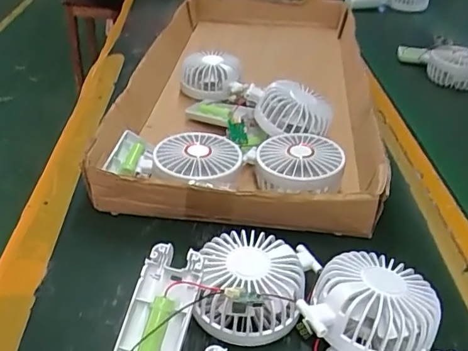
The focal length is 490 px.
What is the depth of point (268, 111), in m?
0.537
